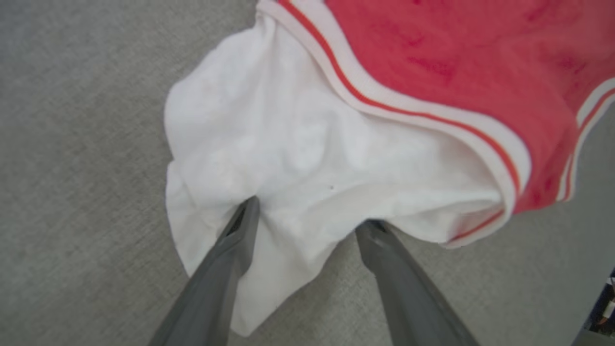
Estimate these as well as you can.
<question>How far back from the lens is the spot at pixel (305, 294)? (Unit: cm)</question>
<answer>10.4 cm</answer>
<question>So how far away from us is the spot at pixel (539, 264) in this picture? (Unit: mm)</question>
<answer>125 mm</answer>
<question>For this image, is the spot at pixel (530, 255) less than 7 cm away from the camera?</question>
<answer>No</answer>
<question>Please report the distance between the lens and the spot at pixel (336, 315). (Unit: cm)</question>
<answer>10.5 cm</answer>
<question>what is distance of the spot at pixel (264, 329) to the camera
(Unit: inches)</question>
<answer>4.0 in</answer>
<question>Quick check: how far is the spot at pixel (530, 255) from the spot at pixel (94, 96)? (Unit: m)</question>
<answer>0.235 m</answer>
